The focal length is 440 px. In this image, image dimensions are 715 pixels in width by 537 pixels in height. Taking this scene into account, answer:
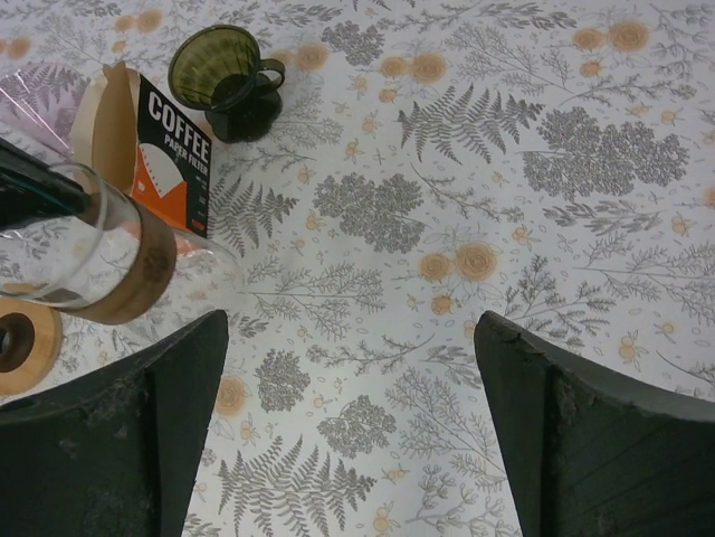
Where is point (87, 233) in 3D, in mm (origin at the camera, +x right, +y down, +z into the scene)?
(-137, -19, 222)

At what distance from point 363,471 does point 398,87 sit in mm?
415

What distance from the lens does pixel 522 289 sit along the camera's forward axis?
426mm

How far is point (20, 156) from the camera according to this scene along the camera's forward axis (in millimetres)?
216

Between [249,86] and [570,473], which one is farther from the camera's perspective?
[249,86]

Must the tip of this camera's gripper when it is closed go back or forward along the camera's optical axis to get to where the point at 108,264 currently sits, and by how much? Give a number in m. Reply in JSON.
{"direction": "forward", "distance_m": 0.074}

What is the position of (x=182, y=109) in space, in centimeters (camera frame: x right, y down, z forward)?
(-22.3, -20.7, 56.0)

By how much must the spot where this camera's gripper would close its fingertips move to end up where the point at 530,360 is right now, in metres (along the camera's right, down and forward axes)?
(0.044, 0.004, -0.046)

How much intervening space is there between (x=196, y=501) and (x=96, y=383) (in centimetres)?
41.4

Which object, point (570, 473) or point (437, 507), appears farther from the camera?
point (437, 507)

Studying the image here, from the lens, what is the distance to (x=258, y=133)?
523 millimetres

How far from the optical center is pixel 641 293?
40.4cm

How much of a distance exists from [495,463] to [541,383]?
339 millimetres

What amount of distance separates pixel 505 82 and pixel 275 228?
0.999ft

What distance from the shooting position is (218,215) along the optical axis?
0.510 meters

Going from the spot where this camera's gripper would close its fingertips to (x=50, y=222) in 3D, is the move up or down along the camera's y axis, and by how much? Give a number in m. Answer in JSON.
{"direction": "up", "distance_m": 0.044}

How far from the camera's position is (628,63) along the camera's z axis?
0.464 meters

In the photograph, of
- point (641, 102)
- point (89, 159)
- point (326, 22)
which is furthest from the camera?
point (326, 22)

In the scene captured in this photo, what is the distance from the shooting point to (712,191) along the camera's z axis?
415mm

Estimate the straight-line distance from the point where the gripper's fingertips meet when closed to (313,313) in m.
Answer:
0.313

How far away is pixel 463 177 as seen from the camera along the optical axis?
0.466 m

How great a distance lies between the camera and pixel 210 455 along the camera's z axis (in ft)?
1.444

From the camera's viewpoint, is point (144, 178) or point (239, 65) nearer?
point (144, 178)

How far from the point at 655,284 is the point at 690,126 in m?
0.170

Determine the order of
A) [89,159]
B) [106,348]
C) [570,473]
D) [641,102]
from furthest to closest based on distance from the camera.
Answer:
[106,348]
[641,102]
[89,159]
[570,473]

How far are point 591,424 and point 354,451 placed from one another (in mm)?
370

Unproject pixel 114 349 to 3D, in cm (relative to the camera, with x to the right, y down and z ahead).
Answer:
(-27.3, 9.0, 49.1)
